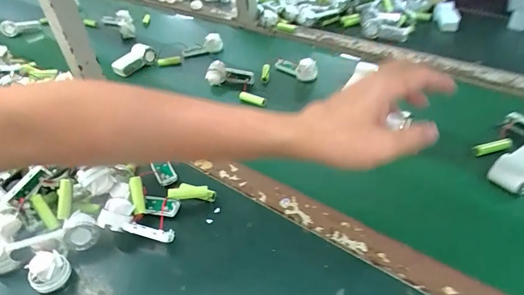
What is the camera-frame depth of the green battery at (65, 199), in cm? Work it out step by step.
Edges: (65, 178), (64, 219)
Physical span parallel to the image plane ≈ 5.3 cm
Span in the image = sqrt((65 - 64)^2 + (219 - 178)^2) = 41 px
Focal length ≈ 360 px
Depth = focal length * physical span / span in the image = 360 * 5.3 / 41 = 46.5 cm
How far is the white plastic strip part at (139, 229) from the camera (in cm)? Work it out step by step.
Edges: (97, 217), (174, 238)
Physical span parallel to the image plane ≈ 9.6 cm
Span in the image = sqrt((174 - 97)^2 + (238 - 217)^2) = 80 px
Depth = focal length * physical span / span in the image = 360 * 9.6 / 80 = 43.2 cm
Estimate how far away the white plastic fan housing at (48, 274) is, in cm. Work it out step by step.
Edges: (25, 268), (72, 268)
Physical span parallel to the image plane ≈ 5.2 cm
Span in the image = 72 - 25 = 47 px
Depth = focal length * physical span / span in the image = 360 * 5.2 / 47 = 39.8 cm
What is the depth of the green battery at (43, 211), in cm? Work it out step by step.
Edges: (33, 194), (55, 229)
Physical span parallel to the image plane ≈ 5.2 cm
Span in the image = sqrt((55 - 33)^2 + (229 - 194)^2) = 41 px
Depth = focal length * physical span / span in the image = 360 * 5.2 / 41 = 45.7 cm
